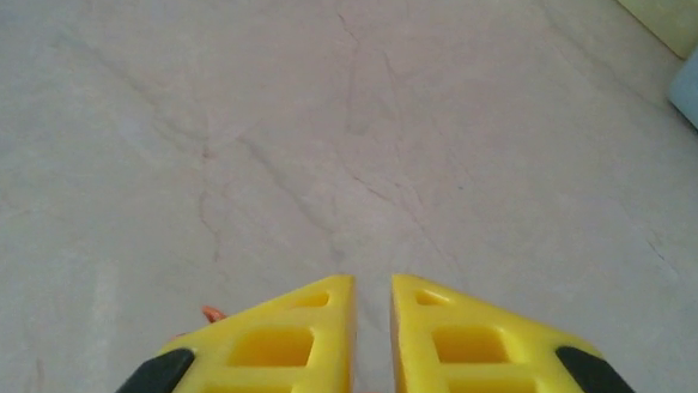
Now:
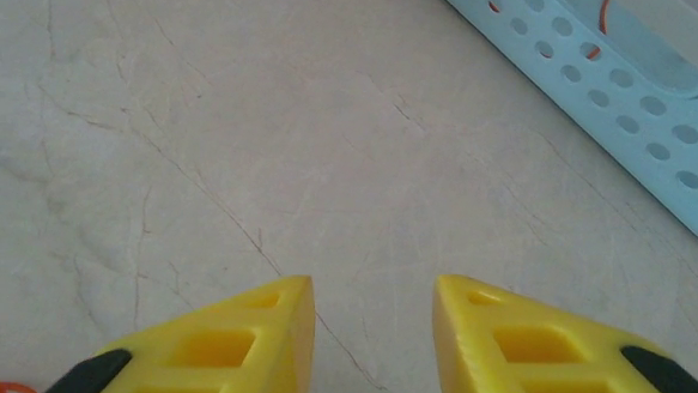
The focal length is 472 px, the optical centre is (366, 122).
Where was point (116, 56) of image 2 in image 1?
[396, 138]
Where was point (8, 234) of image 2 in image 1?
[300, 268]
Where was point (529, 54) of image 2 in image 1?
out of view
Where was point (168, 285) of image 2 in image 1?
hidden
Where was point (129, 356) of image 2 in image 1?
on the gripper
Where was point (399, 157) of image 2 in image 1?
[649, 297]
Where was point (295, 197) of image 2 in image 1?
[540, 307]
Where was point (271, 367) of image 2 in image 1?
on the gripper
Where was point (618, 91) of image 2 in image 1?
out of view
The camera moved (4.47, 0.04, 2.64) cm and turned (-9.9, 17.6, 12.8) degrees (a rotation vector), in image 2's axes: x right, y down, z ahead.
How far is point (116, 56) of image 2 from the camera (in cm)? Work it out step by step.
Same point in image 1: (396, 138)
Lens distortion: small
Corrected for the turn = (396, 138) rotated by (9.9, -17.6, -12.8) degrees = (243, 65)
Parallax in x = 243 - 116 = 127 px
Pixels from centre = 243 - 366 = -123 px
Depth = (focal length * move right - pixels from centre * move ahead) / parallax = (472 * 4.47 - (-123) * 2.64) / 127 = (2109.84 - (-324.72)) / 127 = 2434.56 / 127 = 19.2 cm
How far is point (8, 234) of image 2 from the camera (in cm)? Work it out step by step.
Same point in image 1: (300, 268)
Lens distortion: small
Corrected for the turn = (300, 268) rotated by (9.9, -17.6, -12.8) degrees = (176, 219)
Parallax in x = 176 - 8 = 168 px
Pixels from centre = 176 - 366 = -190 px
Depth = (focal length * move right - pixels from centre * move ahead) / parallax = (472 * 4.47 - (-190) * 2.64) / 168 = (2109.84 - (-501.6)) / 168 = 2611.44 / 168 = 15.5 cm
